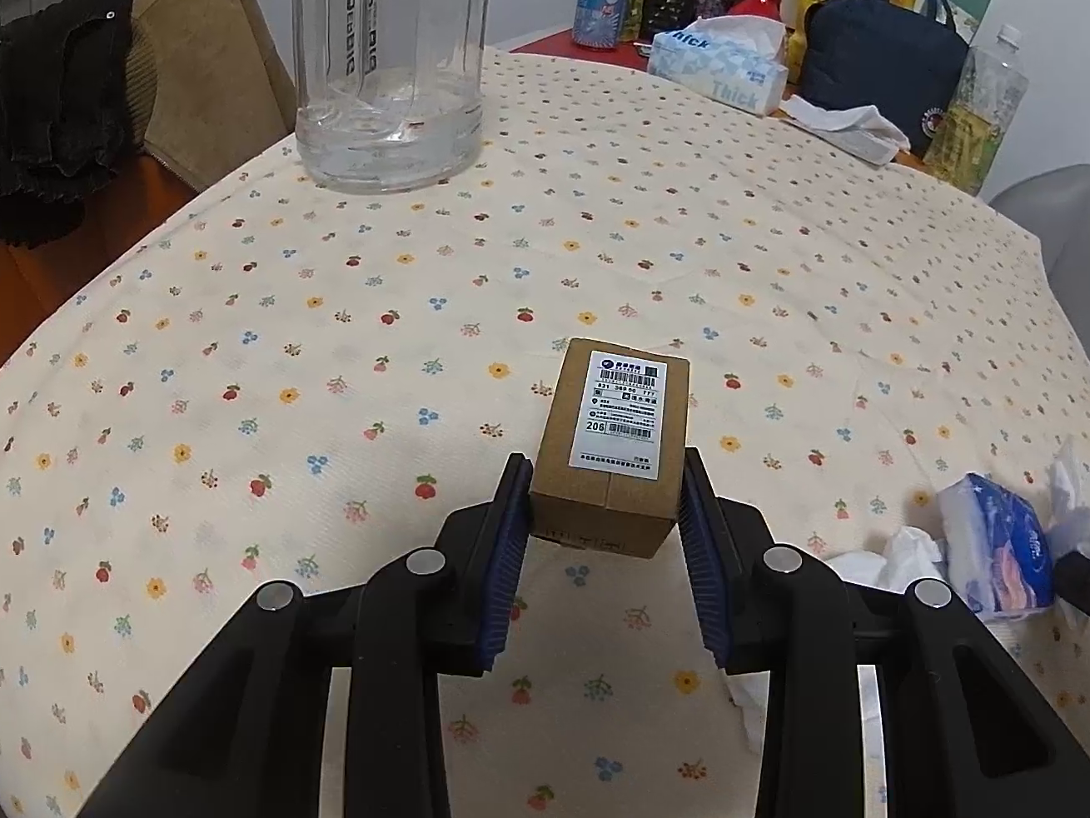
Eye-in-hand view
### Looking at the white shipping label, how wide is it? Answer in mm. A rough figure will do. Answer in JSON.
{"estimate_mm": 19}

### Quick check: how far is the white shipping label located at (616, 436) from the small brown box located at (602, 504)? Answer in mm. A rough figure will do. Answer in JSON.
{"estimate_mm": 16}

### Which lies at a shorter distance from the camera: the tissue box located at (727, 72) or the small brown box located at (602, 504)? Answer in JSON.
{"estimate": "small brown box"}

